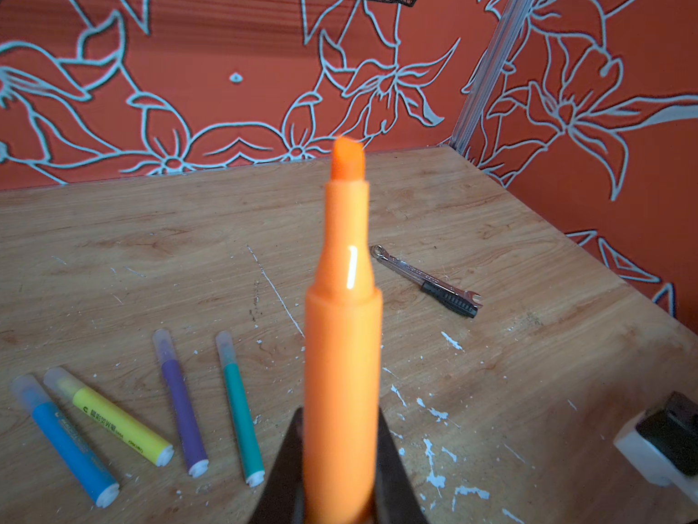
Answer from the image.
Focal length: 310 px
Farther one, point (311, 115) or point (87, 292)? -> Point (311, 115)
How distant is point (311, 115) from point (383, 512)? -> 61.7 cm
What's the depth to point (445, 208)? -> 58.9 cm
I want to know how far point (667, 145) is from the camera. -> 52.4 cm
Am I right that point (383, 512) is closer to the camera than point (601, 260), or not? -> Yes
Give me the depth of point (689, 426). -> 21.1 cm
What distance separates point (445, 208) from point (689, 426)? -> 42.6 cm
